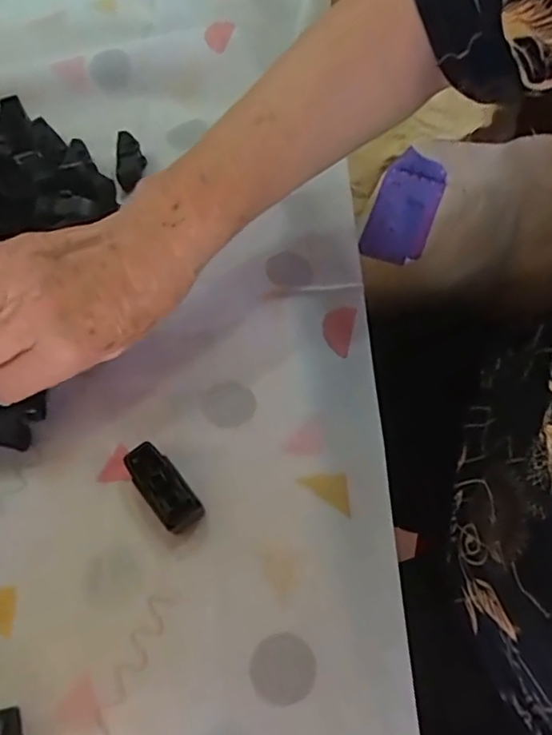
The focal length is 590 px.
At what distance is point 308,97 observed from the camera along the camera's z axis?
1.045ft

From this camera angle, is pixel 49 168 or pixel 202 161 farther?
pixel 49 168

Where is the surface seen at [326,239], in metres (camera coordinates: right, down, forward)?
(0.035, -0.091, 0.417)

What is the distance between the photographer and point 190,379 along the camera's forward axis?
0.362 metres

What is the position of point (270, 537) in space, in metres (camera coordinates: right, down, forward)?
(-0.003, 0.093, 0.323)

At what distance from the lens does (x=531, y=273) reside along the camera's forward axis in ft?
1.515

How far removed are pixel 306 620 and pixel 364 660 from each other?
0.111 feet

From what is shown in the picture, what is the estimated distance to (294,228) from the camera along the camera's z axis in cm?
41.1

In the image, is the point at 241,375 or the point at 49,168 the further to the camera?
the point at 49,168

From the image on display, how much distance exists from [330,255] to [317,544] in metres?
0.197

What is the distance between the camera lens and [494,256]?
460 mm

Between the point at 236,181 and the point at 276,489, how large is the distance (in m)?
0.171

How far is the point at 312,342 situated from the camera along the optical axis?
0.373 metres

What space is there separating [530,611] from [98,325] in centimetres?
27.3

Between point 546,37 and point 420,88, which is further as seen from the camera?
point 420,88

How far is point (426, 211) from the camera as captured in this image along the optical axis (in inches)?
17.30

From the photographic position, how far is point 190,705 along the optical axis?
0.283 m

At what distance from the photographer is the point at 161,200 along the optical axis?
0.312m

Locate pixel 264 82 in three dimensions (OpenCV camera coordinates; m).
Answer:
(-0.006, -0.153, 0.317)

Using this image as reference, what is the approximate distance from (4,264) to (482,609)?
12.94 inches

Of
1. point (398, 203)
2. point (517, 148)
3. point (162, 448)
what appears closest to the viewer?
point (162, 448)

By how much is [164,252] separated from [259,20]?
308 mm

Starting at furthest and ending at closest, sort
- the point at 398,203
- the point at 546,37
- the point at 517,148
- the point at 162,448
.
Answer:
the point at 398,203 > the point at 517,148 > the point at 162,448 > the point at 546,37
